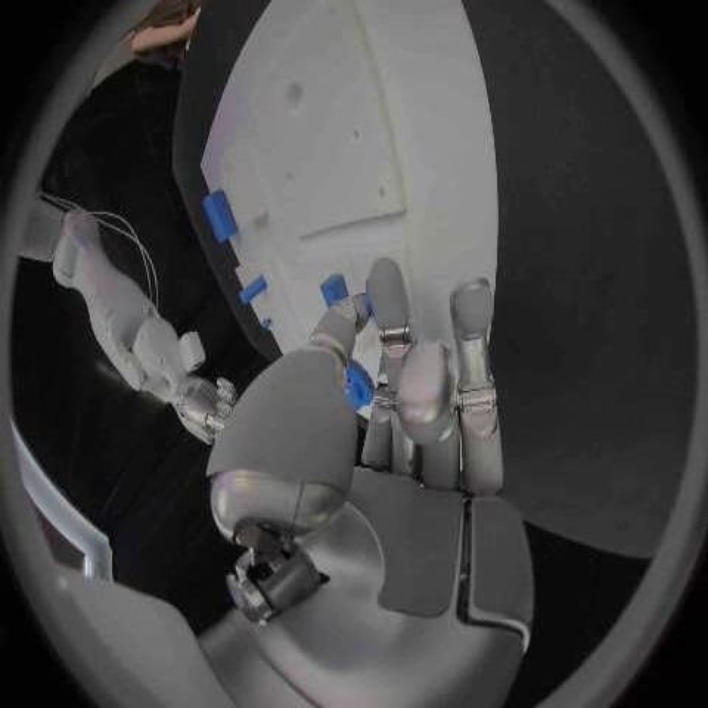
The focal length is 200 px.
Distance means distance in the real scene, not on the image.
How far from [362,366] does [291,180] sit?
170 mm

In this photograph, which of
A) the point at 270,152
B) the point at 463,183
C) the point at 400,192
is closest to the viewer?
the point at 463,183

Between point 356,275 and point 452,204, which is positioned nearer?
point 452,204

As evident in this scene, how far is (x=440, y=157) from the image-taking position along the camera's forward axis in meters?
0.081

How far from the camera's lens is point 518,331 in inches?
4.11

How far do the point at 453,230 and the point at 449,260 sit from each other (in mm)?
15

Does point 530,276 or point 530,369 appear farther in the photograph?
point 530,369

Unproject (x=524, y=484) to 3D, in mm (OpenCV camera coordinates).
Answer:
(198, 122, 169)

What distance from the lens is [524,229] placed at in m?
0.073

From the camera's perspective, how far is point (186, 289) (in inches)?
28.83

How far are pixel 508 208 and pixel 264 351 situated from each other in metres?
0.616

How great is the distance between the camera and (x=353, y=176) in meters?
0.107

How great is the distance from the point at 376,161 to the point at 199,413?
379 millimetres

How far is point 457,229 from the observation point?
9.7 centimetres

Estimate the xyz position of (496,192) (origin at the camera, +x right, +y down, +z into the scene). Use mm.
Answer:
(70, -66, 74)

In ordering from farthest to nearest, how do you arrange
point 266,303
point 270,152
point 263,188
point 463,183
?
point 266,303 → point 263,188 → point 270,152 → point 463,183

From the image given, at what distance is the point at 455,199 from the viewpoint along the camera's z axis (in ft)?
0.292

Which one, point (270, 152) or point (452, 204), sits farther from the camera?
point (270, 152)

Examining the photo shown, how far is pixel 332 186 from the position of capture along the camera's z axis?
119 mm

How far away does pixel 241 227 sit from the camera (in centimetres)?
24.1

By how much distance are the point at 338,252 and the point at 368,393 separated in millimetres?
131

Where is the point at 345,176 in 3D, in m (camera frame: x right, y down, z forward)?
(-0.007, -0.093, 0.110)

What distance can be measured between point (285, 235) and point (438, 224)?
0.156 meters
